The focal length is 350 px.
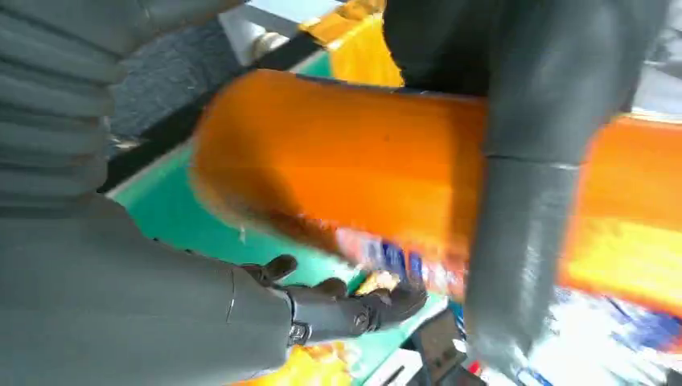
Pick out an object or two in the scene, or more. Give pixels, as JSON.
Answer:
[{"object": "bottle", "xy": [354, 170]}]

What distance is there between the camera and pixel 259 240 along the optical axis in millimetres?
316

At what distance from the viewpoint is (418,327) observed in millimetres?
933

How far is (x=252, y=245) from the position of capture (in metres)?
0.313
